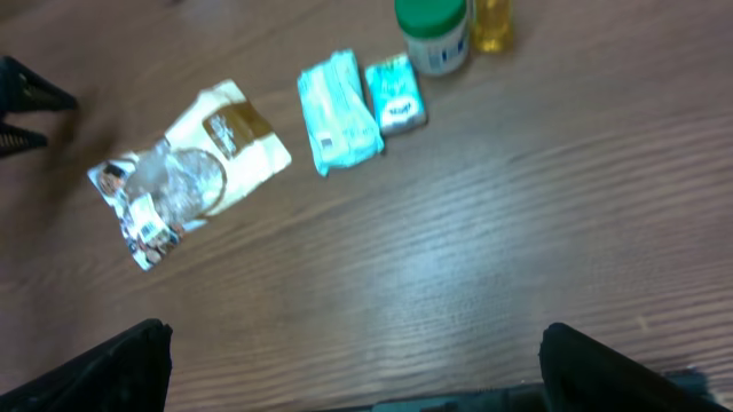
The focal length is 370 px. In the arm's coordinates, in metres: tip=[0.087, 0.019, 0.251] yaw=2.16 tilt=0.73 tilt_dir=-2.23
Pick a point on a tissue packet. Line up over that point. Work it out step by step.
Tissue packet: pixel (341, 126)
Where the gripper would land: (442, 312)
Gap right in the image ≈ -0.097 m
Gap up in the image ≈ 0.192 m
Image right, in the arm's axes = (cos(yaw), sin(yaw)) = (cos(2.16), sin(2.16)) = (-0.556, 0.831)
Image up, in the arm's axes = (-sin(yaw), cos(yaw)) = (-0.831, -0.556)
Move = gap right × image right + gap up × image up = -0.097 × (-0.556, 0.831) + 0.192 × (-0.831, -0.556) = (-0.106, -0.187) m
Target = tip + move = (0.087, 0.019) + (-0.106, -0.187) = (-0.019, -0.168) m
Length of the move = √((-0.106)² + (-0.187)²) = 0.215 m
Lined up before the move (within 0.02 m)? 0.215 ≥ 0.02, so no
